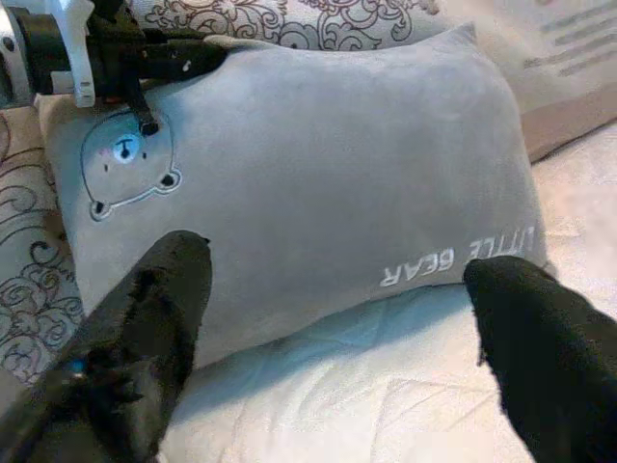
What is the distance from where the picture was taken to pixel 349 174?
28.1cm

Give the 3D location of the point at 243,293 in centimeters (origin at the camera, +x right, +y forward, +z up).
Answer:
(-4.7, 28.0, -4.7)

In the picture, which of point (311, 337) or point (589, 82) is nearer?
point (311, 337)

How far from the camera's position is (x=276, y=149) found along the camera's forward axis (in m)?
0.273

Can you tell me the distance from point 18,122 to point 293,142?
233mm

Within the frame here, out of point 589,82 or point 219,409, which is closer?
point 219,409

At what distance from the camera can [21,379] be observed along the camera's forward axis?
0.294 m

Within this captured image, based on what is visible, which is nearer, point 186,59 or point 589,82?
point 186,59

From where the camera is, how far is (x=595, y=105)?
0.587 m

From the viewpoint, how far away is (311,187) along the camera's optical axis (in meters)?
0.276

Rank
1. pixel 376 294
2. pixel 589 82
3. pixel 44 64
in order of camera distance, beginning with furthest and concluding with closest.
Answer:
1. pixel 589 82
2. pixel 376 294
3. pixel 44 64

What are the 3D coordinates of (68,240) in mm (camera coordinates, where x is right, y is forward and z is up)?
(-180, 293, -9)

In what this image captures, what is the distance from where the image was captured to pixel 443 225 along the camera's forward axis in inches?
12.34

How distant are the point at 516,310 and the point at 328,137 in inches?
8.61

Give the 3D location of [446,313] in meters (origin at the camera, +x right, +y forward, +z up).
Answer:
(0.123, 0.351, -0.076)

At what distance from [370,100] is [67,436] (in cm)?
28.0

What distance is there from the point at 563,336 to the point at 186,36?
33.1cm

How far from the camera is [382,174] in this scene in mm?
289

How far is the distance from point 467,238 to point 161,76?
27.2 cm

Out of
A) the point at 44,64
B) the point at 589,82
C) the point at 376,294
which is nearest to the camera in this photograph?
the point at 44,64

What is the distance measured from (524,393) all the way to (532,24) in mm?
571

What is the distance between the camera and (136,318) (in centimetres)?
6.5

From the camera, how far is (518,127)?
0.358m
